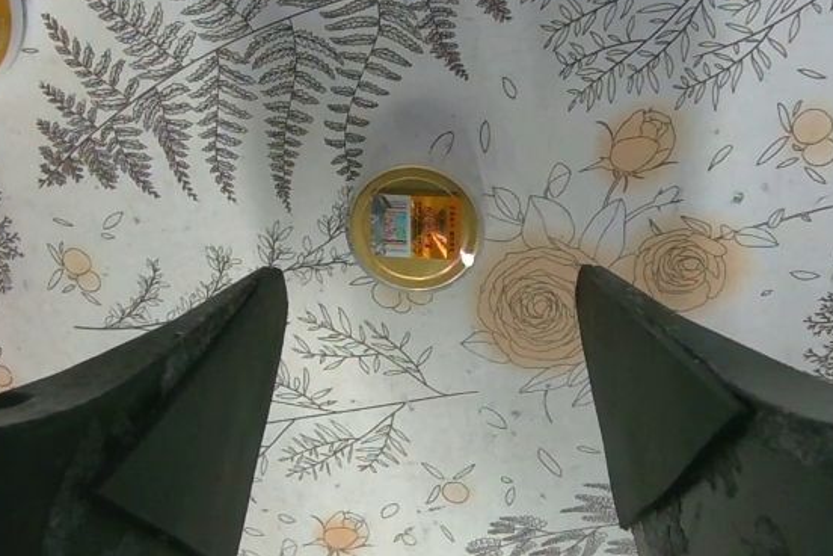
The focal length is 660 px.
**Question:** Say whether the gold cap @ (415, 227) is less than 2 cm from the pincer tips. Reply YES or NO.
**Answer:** NO

